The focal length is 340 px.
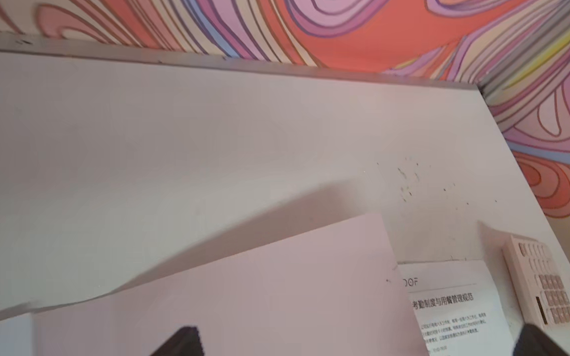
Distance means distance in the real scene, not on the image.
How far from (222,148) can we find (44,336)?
19.7cm

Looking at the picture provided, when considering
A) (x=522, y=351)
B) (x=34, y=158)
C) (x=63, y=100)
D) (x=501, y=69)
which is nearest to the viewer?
(x=522, y=351)

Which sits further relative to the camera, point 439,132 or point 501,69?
point 501,69

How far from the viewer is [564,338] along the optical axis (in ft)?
1.397

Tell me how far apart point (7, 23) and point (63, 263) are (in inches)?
9.30

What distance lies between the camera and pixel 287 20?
43.3cm

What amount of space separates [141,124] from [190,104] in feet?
0.179

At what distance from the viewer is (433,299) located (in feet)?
1.273

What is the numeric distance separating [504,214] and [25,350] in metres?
0.576

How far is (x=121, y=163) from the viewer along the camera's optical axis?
0.347m

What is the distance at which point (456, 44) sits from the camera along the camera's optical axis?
542mm

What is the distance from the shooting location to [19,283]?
0.289 metres

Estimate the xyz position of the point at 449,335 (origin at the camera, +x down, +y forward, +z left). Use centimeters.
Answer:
(17.4, 37.4, -19.6)

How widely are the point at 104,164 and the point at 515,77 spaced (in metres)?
0.721

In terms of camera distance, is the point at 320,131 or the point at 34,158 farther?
the point at 320,131

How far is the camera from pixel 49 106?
350 millimetres

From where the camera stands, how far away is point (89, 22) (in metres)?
0.392

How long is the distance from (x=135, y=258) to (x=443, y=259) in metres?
0.350

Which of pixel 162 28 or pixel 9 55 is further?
pixel 162 28

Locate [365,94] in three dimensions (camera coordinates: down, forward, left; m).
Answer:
(-0.122, 0.503, -0.128)

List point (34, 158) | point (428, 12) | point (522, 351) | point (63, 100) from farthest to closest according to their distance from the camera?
point (428, 12)
point (63, 100)
point (34, 158)
point (522, 351)

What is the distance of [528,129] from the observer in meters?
0.600

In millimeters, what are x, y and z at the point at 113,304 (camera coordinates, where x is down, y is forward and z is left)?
(90, 298, 127)
